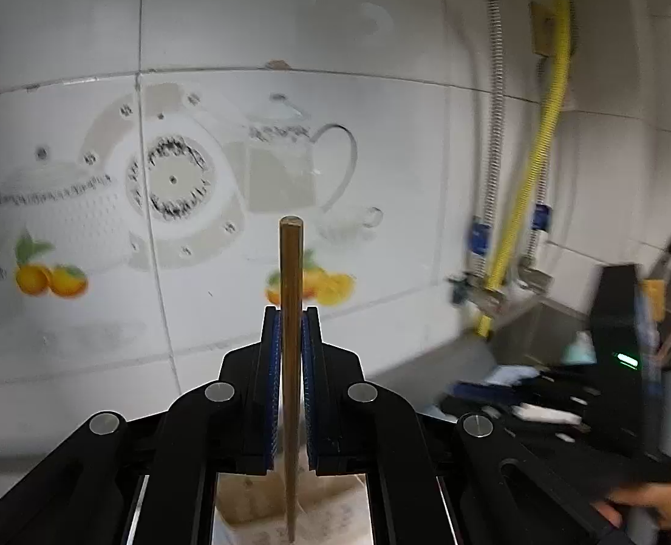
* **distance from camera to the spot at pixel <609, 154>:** 0.487 meters
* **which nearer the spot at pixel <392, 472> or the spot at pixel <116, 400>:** the spot at pixel <392, 472>
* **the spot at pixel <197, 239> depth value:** 0.298 meters
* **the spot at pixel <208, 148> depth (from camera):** 0.275 meters
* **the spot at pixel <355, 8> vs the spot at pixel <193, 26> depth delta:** 0.064 meters
